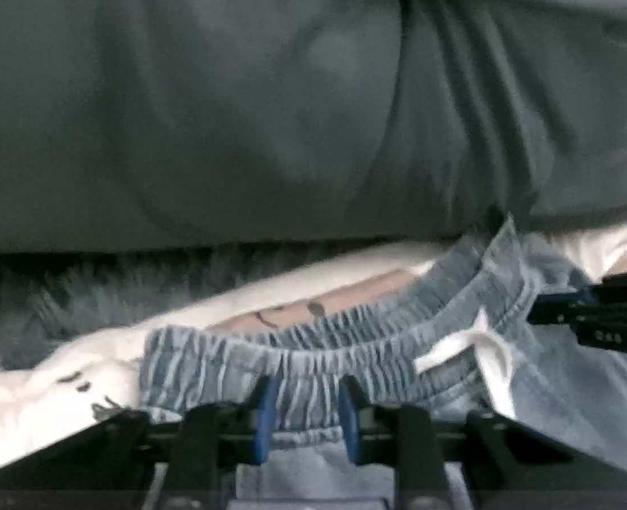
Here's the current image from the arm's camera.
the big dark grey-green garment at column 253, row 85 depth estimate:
17.0 centimetres.
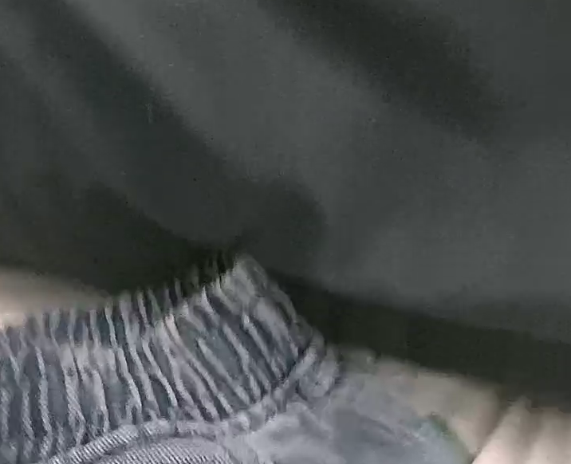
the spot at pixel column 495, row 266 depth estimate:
13.9 centimetres.
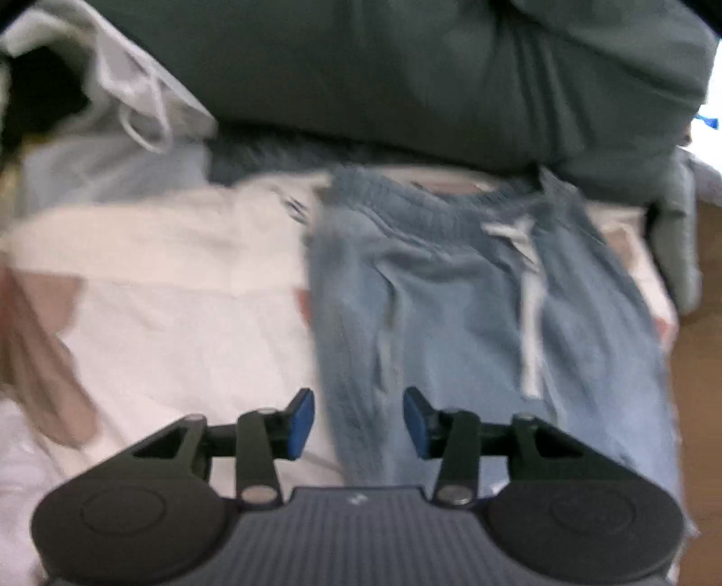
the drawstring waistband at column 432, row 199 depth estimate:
25.8 centimetres.
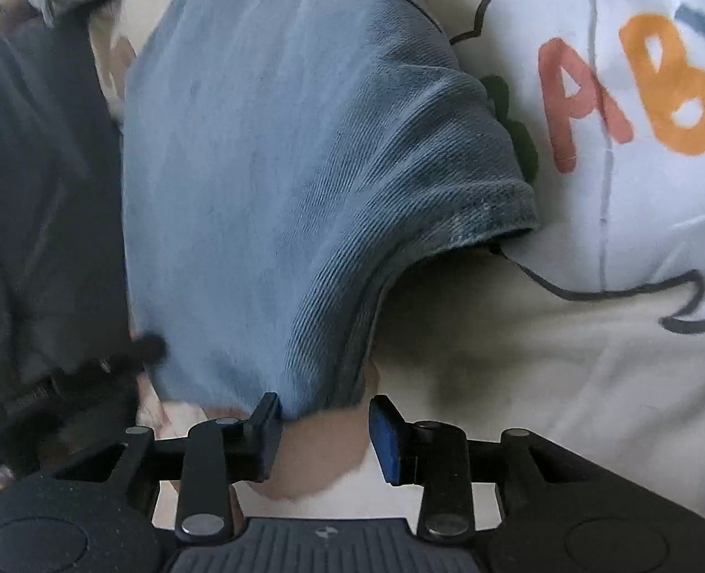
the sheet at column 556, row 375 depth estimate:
13.4 centimetres.
